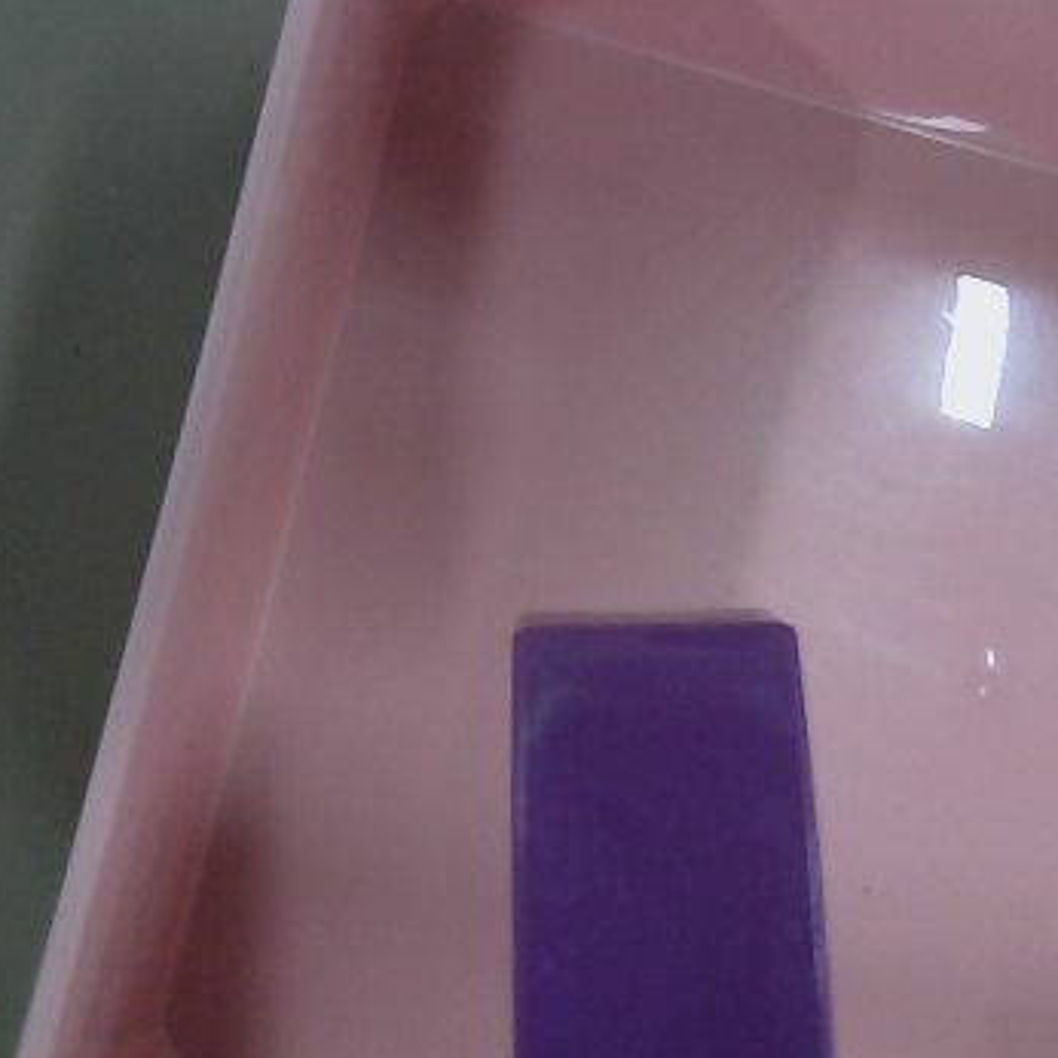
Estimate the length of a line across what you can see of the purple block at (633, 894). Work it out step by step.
Physical size ≈ 3.1 cm
Endpoints: (518, 894), (817, 894)
Size in the image = 817 − 518 = 299 px
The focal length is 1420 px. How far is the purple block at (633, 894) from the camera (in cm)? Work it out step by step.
Distance = focal length × physical size ÷ size in the image = 1420 × 3.1 ÷ 299 = 14.7 cm
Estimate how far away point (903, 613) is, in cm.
30.5
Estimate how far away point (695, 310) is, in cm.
30.3
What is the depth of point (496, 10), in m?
0.301
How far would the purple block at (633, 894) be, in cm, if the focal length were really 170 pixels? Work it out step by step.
Distance = focal length × physical size ÷ size in the image = 170 × 3.1 ÷ 299 = 1.8 cm
